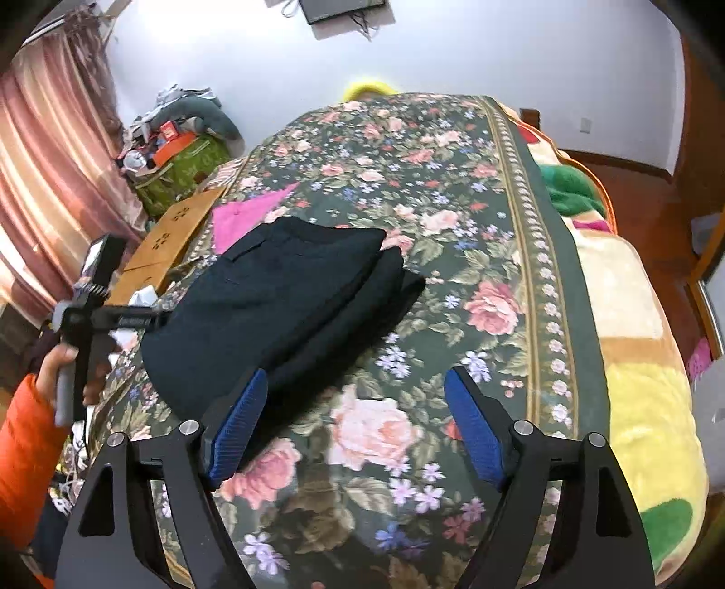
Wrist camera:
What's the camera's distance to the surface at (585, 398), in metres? Looks like 0.128 metres.
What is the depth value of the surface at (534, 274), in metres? The camera is 0.213 metres from the surface at (534, 274).
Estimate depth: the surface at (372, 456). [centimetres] Roughly 14.1 centimetres from the viewpoint.
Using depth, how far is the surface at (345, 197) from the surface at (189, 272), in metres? 0.355 metres or so.
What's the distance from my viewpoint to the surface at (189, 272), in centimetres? 50.6 centimetres or so.
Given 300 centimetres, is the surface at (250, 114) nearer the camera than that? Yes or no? yes
